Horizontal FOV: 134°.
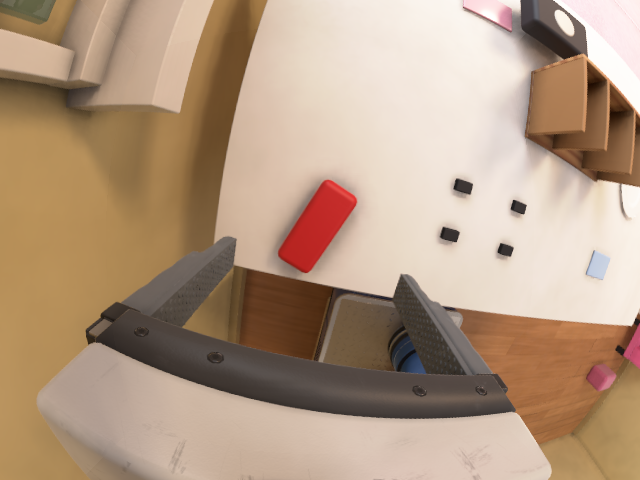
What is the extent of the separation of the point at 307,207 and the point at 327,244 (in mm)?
57

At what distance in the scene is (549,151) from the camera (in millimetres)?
344

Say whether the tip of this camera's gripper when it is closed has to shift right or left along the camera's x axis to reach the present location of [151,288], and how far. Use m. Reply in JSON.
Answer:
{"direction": "left", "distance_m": 0.073}

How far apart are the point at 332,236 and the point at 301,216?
49 millimetres

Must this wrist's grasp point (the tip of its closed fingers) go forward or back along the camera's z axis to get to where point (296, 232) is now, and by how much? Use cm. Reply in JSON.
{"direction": "forward", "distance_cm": 15.5}

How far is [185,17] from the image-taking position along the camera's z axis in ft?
0.54

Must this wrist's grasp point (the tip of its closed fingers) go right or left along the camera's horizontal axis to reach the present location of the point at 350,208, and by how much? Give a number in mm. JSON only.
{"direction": "right", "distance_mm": 42}

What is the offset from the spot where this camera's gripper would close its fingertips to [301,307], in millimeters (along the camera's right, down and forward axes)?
(-84, 292, 1041)

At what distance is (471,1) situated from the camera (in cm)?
27.5

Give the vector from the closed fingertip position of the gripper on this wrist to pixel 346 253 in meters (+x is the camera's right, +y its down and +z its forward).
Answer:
(0.041, -0.004, 0.190)

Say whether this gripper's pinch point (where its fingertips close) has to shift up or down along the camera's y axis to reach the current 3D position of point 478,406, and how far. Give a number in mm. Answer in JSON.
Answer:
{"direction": "down", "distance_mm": 26}

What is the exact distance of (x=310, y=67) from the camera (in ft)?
1.07

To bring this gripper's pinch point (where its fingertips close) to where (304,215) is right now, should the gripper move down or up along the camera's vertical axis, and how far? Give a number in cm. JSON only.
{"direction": "up", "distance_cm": 5.6}

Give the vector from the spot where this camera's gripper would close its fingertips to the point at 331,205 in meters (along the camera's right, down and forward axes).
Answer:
(0.017, -0.068, 0.144)

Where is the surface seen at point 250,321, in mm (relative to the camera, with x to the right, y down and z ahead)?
(-343, 402, 1275)

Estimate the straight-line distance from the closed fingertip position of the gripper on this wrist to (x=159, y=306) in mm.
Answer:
128

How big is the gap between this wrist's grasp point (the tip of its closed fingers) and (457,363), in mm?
126

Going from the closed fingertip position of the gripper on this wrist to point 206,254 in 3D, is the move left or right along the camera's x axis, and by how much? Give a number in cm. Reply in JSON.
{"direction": "left", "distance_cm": 6.6}

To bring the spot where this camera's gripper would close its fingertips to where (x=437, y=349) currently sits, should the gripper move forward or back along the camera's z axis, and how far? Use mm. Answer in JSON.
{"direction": "back", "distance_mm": 84}

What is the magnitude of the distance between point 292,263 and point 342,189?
4.77 inches
